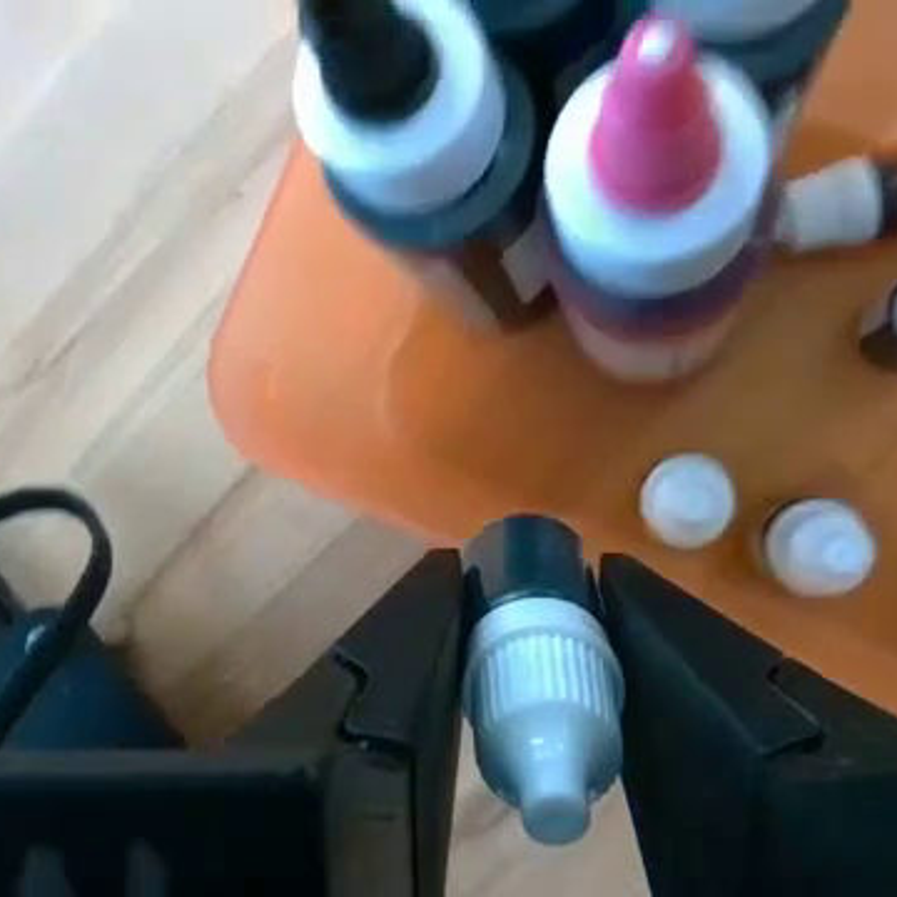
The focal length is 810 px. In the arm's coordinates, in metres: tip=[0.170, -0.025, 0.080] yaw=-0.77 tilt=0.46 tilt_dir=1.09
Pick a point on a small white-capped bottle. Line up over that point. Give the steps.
Small white-capped bottle: at (531, 673)
Spot straight below the gripper: (543, 595)
Error right in the picture ≈ 0.000 m
Error up in the picture ≈ -0.004 m
Picture right, in the arm's axes = (cos(yaw), sin(yaw)) = (cos(-0.77), sin(-0.77)) = (0.718, -0.696)
Picture up, in the arm's axes = (-sin(yaw), cos(yaw)) = (0.696, 0.718)
Move = error right * picture right + error up * picture up = 0.000 * (0.718, -0.696) + (-0.004) * (0.696, 0.718) = (-0.003, -0.003) m
Target = tip + move = (0.170, -0.025) + (-0.003, -0.003) = (0.167, -0.028) m
Length of the move = sqrt((-0.003)^2 + (-0.003)^2) = 0.004 m
Lined up already (within 0.02 m)? 0.004 < 0.02, so yes
